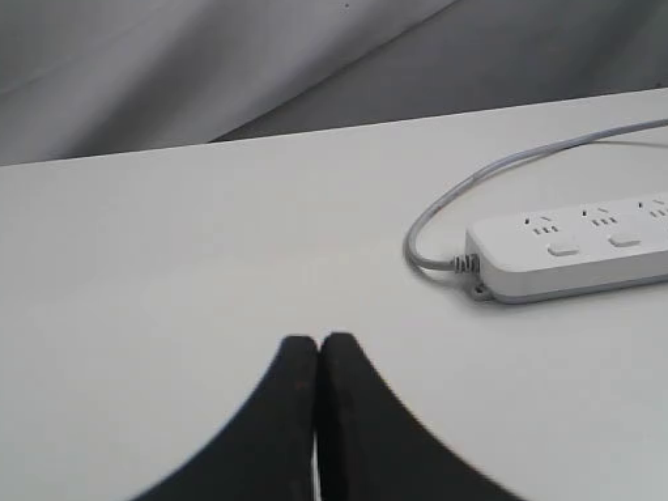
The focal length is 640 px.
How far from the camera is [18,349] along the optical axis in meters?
0.421

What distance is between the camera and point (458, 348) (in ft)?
1.286

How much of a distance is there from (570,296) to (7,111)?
0.768m

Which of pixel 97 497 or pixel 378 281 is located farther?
pixel 378 281

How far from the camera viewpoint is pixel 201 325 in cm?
42.9

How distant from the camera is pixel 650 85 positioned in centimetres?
107.6

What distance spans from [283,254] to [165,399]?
159 mm

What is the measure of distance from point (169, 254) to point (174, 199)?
0.096 meters

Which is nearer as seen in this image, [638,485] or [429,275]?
[638,485]

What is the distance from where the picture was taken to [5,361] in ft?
1.353

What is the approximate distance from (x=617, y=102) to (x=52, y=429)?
0.637 metres

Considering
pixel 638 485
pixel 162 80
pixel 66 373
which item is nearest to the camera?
pixel 638 485

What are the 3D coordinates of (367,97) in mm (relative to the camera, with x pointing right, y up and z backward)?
(52, 232, -974)

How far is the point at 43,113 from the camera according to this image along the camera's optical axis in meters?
0.872

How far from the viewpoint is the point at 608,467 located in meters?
0.317

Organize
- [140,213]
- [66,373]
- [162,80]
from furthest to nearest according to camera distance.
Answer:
[162,80] > [140,213] > [66,373]

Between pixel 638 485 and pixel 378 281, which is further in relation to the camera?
pixel 378 281

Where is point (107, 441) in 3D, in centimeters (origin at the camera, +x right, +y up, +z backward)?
(-12.3, -10.4, -35.1)

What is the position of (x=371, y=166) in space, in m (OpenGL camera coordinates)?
(0.036, 0.080, -0.617)

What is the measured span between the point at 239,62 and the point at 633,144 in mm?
527

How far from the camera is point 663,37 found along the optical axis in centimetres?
103.4

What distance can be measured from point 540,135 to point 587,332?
307 millimetres

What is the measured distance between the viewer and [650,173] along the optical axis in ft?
1.868
